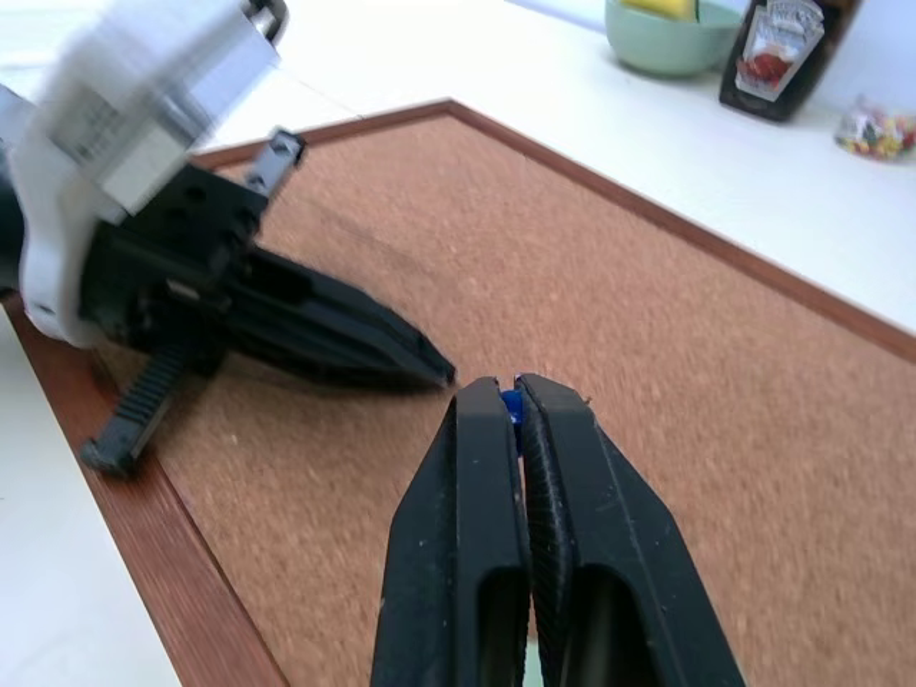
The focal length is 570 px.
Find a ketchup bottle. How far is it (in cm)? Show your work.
Location: (787, 42)
Edge pixels: (742, 27), (825, 69)
Size in the image = √((825 − 742)² + (69 − 27)²) = 93 px
Physical size ≈ 7.4 cm
Depth = focal length × physical size / size in the image = 570 × 7.4 / 93 = 45.4 cm
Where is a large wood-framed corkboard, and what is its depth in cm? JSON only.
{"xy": [759, 397], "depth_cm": 21.0}
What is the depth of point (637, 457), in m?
0.183
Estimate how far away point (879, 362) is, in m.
0.233
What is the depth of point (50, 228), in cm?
13.5
